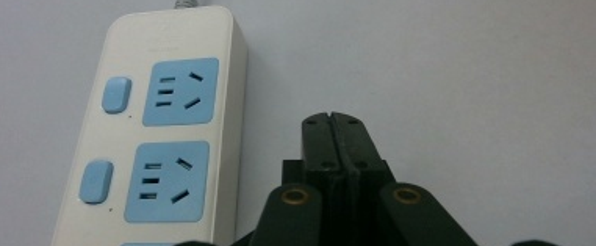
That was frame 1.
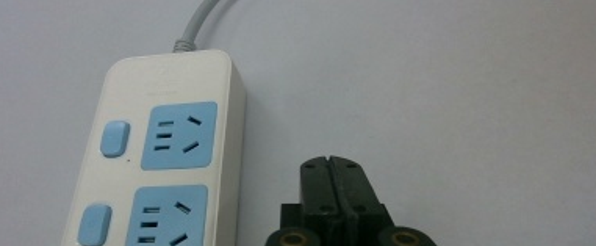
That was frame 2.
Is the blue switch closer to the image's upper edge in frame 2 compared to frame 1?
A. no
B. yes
A
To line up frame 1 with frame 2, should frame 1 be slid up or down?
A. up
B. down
B
